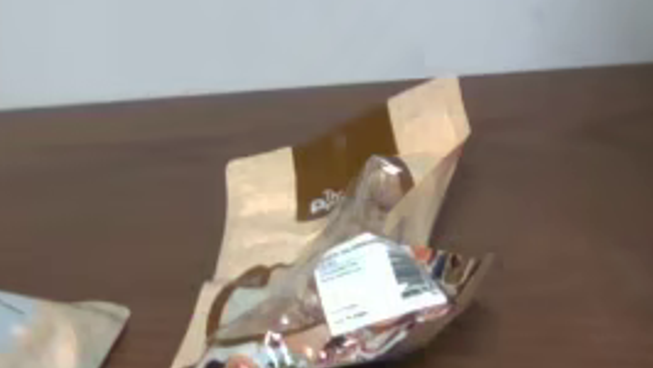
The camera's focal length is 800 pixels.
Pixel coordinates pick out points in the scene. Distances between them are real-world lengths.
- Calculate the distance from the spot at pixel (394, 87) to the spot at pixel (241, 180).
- Roughly 7.0 in
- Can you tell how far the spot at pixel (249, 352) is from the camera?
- Roughly 13.1 in
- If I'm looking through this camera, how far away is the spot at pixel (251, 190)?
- Roughly 19.5 in
